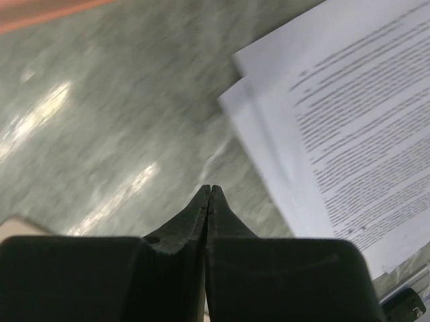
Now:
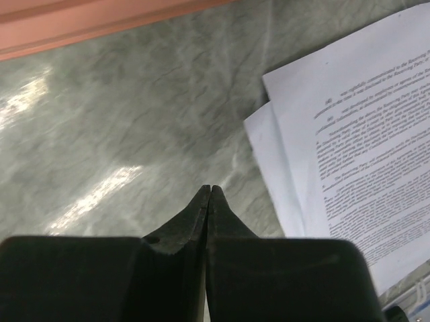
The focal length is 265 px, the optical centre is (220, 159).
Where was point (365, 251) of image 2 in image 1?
[368, 226]
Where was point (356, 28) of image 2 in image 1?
out of view
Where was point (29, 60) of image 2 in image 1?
[39, 28]
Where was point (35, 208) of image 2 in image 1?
[47, 169]
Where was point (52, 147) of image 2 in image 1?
[60, 110]
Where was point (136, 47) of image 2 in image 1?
[132, 15]
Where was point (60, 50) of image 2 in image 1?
[66, 19]
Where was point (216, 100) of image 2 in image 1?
[208, 66]
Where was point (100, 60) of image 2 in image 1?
[101, 27]
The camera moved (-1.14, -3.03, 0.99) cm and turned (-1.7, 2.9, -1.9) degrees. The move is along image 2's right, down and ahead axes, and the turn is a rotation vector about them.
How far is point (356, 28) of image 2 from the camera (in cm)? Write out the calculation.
Match in image 1: out of view, so can't triangulate
Depth by eye ≈ 16.2 cm
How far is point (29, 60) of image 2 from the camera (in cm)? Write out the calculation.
Match in image 1: (39, 28)
Lens distortion: small
Corrected for the turn = (39, 28) rotated by (1.7, -2.9, 1.9) degrees = (20, 6)
Parallax in y = 6 - 60 = -54 px
Pixels from centre = 6 - 159 = -153 px
Depth = (focal length × move down - pixels from centre × move ahead) / parallax = (265 × (-3.03) - (-153) × 0.99) / (-54) = (-802.95 - (-151.47)) / (-54) = -651.48 / (-54) = 12.1 cm
